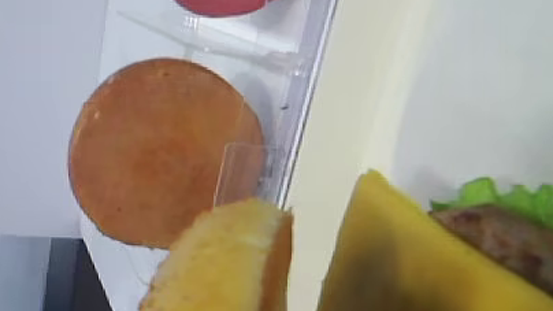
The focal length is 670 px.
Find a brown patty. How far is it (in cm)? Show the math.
Pixel: (156, 126)
Opposite edges: (76, 199), (242, 98)
Size in pixels = √((242 - 76)² + (199 - 98)²) = 194 px
Physical size ≈ 9.3 cm
Depth = focal length · physical size / size in pixels = 670 · 9.3 / 194 = 32.1 cm
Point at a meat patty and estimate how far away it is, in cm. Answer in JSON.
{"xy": [512, 240], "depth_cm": 14.4}
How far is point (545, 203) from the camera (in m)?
0.16
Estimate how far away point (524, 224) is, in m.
0.15
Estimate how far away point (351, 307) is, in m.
0.19
